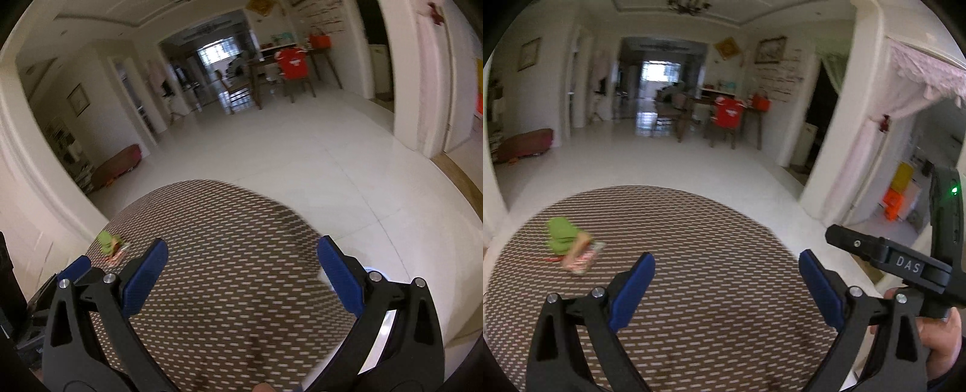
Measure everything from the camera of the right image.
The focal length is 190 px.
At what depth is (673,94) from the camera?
4314 millimetres

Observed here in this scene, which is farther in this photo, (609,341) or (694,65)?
(694,65)

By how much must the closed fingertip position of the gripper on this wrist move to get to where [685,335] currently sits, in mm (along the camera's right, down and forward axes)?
(-52, 136, 58)

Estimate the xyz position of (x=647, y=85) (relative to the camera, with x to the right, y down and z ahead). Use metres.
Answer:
(-2.205, -3.261, 4.116)

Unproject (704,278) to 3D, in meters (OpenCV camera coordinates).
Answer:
(-0.034, 0.116, 0.266)

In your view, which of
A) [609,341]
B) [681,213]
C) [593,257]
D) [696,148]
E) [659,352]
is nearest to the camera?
[609,341]

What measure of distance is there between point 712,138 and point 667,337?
3425mm

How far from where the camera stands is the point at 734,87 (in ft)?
13.748

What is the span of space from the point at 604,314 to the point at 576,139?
12.413ft

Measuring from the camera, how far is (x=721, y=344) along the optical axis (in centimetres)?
18.9

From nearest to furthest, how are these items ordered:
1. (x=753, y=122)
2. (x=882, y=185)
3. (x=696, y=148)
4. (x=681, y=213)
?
1. (x=681, y=213)
2. (x=882, y=185)
3. (x=696, y=148)
4. (x=753, y=122)

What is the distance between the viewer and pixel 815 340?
20.1cm

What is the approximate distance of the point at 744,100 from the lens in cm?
390.3

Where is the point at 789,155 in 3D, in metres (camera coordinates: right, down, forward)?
(1.077, -0.792, 2.998)

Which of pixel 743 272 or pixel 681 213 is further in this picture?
pixel 681 213

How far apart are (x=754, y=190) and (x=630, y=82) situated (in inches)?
181.95

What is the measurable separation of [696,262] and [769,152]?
3.242m

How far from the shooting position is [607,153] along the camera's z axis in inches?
85.30

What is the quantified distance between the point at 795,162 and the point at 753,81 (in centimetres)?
206.0

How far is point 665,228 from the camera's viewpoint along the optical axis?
0.325m

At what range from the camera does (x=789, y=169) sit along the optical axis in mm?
3027

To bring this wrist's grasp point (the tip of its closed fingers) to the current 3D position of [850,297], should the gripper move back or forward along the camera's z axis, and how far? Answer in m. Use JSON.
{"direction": "back", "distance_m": 0.071}

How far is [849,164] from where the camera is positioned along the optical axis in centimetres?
148.4

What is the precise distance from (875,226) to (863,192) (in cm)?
104.6

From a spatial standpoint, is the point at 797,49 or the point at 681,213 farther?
the point at 797,49

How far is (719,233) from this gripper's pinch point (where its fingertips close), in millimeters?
224

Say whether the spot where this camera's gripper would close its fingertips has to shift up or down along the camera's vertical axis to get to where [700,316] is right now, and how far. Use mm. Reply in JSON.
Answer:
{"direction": "down", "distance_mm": 120}
